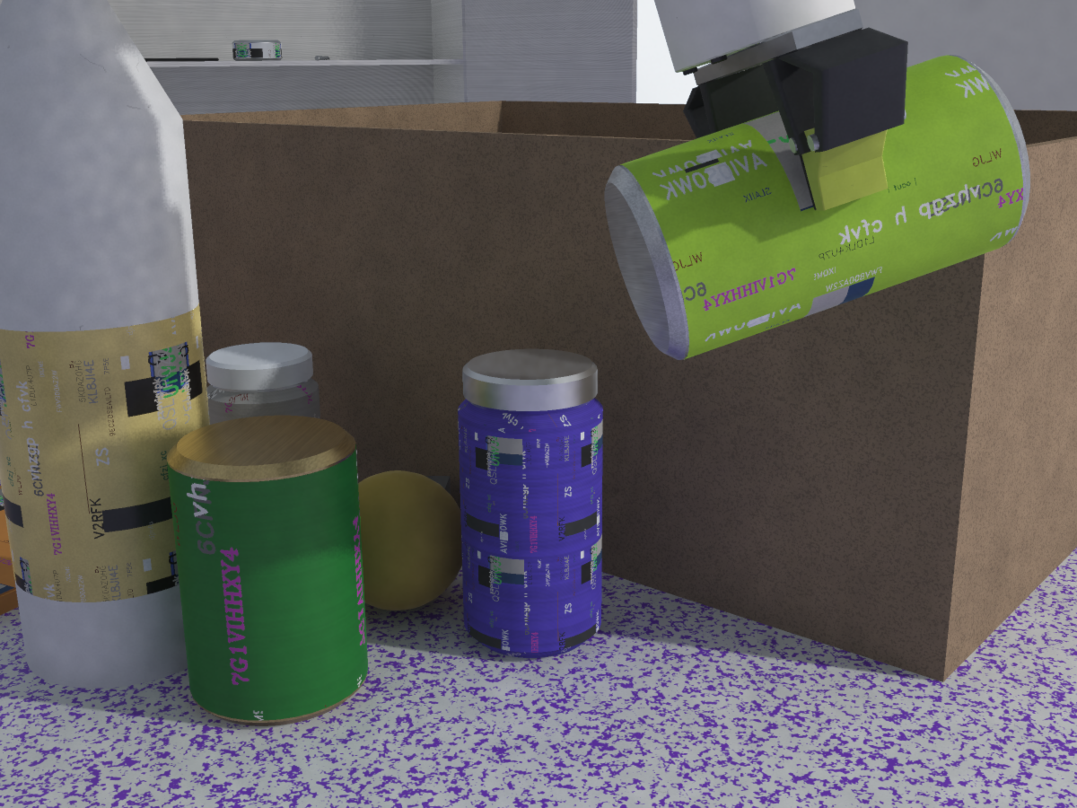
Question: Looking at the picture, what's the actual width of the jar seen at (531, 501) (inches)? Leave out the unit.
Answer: 2.4

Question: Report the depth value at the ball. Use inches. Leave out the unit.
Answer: 21.1

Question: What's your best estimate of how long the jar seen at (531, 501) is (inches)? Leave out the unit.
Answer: 5.3

